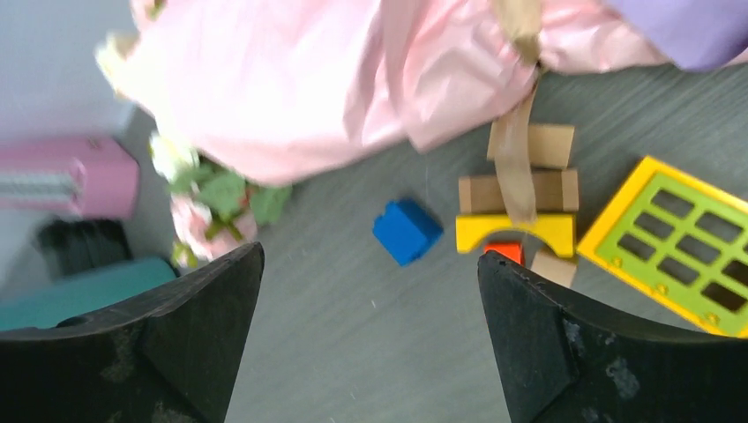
Q: If a vertical line through the gripper splits the frame and I delete the piece lacking the tan block at x=554, y=268, is it the left or right piece that gets deleted?
A: Left
Q: Sweeping your eyes across this photo in one direction, from which side, left or right, should you start so that the blue block at x=406, y=229 is seen before the tan block at x=554, y=268?
A: Left
